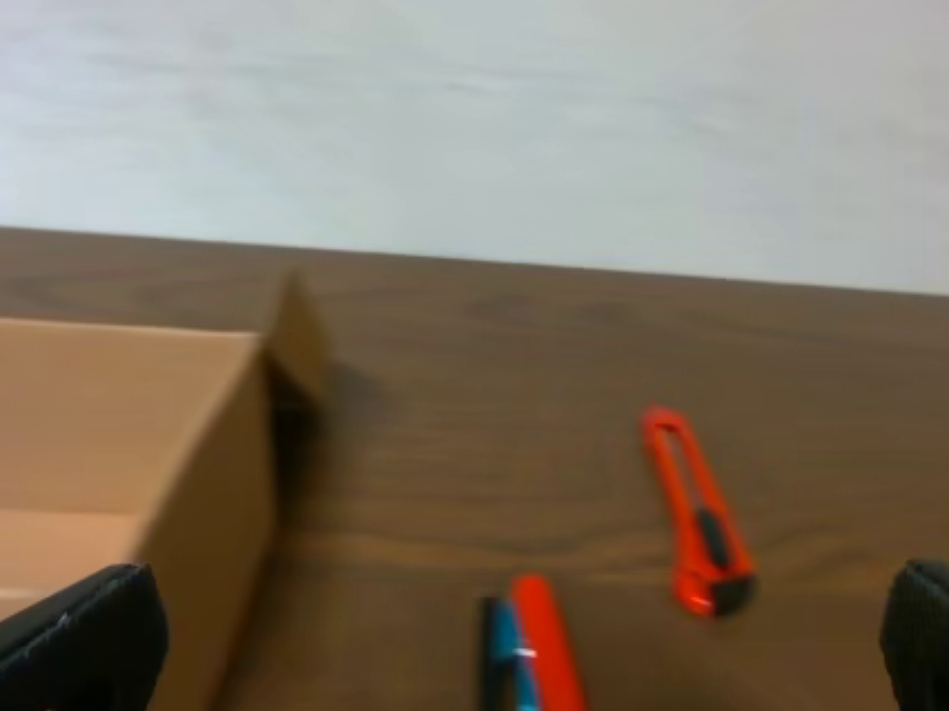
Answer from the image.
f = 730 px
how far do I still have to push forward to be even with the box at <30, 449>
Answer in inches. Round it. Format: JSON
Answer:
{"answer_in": 8}
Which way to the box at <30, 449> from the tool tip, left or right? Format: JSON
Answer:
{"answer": "left"}
